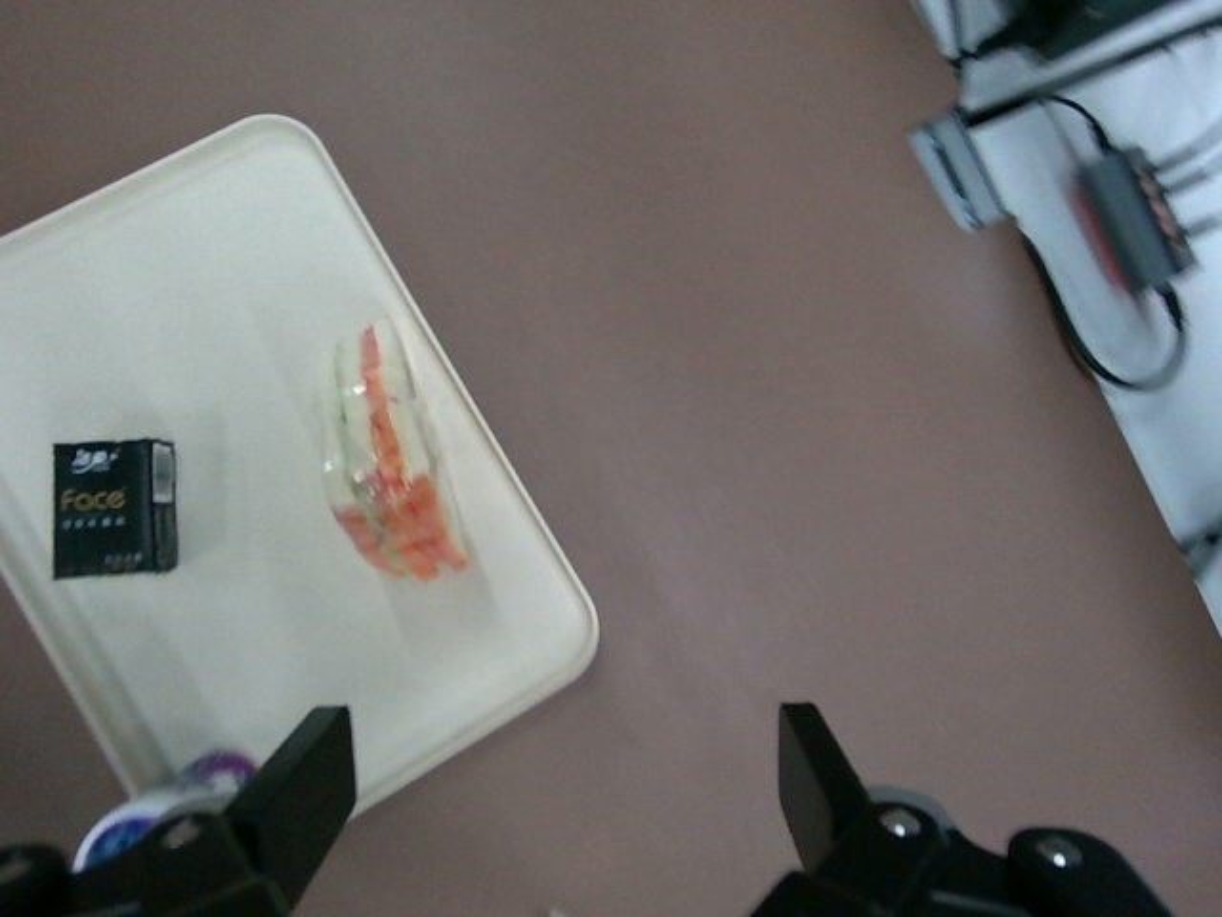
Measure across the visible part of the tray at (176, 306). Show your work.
Physical size ~ 38.3 cm
Opposite edges: (71, 207), (408, 779)
Size in pixels = sqrt((408 - 71)**2 + (779 - 207)**2) = 664 px
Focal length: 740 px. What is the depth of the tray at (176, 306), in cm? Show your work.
Distance from the camera = focal length * physical size / size in pixels = 740 * 38.3 / 664 = 42.7 cm
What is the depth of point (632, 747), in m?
0.432
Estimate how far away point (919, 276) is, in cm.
47.2
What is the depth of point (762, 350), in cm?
45.8
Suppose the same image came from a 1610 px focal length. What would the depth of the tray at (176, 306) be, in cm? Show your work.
Distance from the camera = focal length * physical size / size in pixels = 1610 * 38.3 / 664 = 92.9 cm
